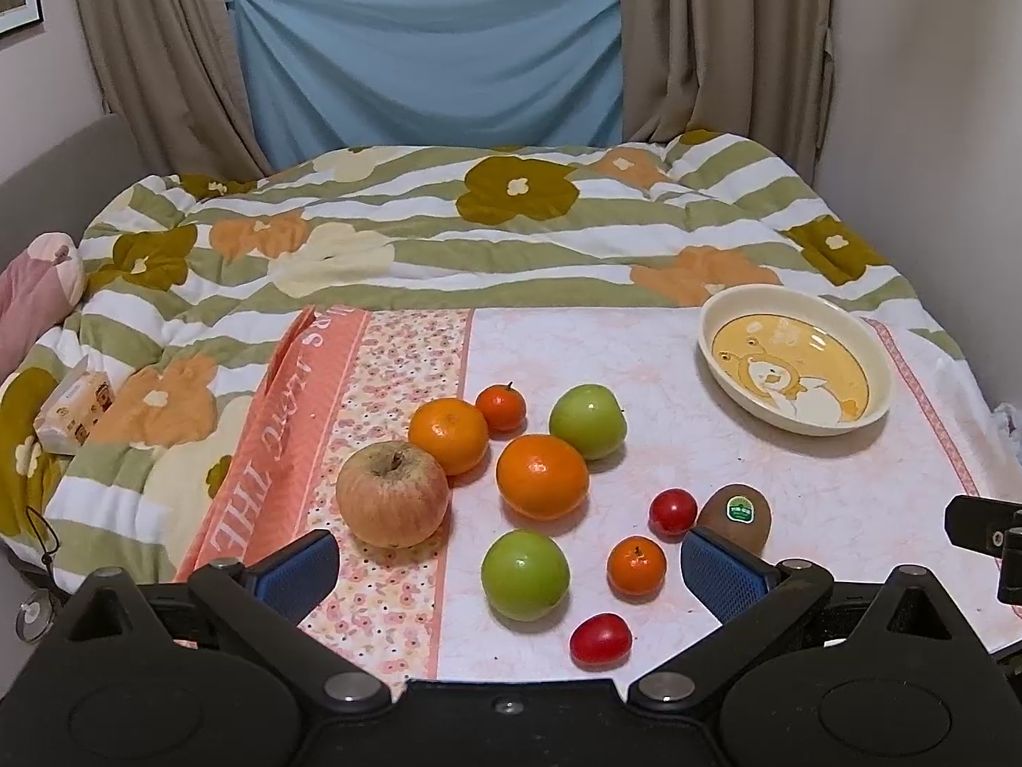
quick one: x, y, z of the green apple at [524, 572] from the camera in inches? axes x right, y up, z forward. -> 0.3, -3.5, 11.4
